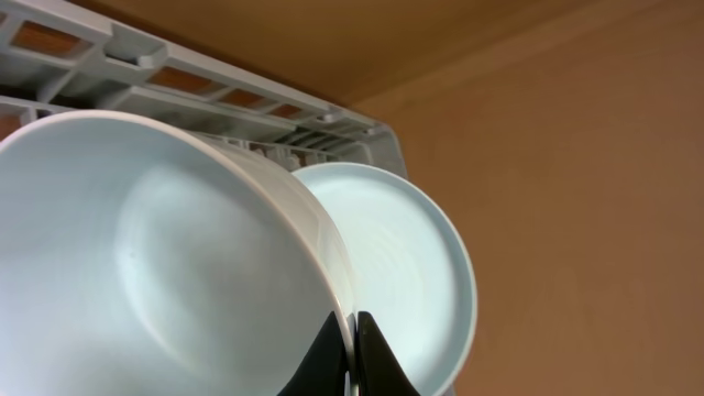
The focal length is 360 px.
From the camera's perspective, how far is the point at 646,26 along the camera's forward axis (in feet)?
1.126

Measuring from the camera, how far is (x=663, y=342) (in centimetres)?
33.7

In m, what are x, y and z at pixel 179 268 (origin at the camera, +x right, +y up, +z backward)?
(-0.065, -0.027, -0.136)

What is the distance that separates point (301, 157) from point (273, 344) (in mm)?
303

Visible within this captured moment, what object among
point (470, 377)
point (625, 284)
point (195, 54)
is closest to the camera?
point (195, 54)

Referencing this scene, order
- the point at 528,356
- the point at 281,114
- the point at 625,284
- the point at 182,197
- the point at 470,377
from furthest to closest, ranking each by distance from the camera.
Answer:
1. the point at 470,377
2. the point at 528,356
3. the point at 625,284
4. the point at 281,114
5. the point at 182,197

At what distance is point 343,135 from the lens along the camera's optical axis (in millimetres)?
424

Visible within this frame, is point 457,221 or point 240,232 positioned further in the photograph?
point 457,221

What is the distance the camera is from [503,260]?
41.1 centimetres

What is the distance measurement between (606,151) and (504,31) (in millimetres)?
168

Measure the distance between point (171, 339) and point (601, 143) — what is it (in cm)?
41.2

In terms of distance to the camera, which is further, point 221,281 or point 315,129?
point 315,129

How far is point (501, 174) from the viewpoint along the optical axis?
16.22 inches

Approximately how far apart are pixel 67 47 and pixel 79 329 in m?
0.138

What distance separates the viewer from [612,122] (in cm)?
35.7

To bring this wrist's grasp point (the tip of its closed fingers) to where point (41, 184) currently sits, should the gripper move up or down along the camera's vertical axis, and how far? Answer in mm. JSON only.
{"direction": "up", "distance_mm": 39}

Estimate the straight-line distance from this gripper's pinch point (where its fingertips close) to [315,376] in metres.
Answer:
0.036

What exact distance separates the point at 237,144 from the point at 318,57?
12.8 centimetres

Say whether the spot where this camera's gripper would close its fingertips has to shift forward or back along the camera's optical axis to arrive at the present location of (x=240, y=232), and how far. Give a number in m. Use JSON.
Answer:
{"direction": "forward", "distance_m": 0.034}

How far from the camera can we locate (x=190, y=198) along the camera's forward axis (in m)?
0.126

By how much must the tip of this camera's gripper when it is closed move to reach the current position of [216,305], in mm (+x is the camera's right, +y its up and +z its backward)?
(-52, -7, -44)

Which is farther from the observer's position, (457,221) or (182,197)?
(457,221)

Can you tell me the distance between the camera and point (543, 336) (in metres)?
0.390

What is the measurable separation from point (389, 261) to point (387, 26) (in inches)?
9.22

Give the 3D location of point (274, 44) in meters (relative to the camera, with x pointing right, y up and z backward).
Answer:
(-0.070, 0.144, -0.335)

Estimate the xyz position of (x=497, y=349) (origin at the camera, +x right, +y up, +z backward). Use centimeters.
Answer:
(17.5, -17.9, -41.7)

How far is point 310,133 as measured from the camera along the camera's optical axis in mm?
386
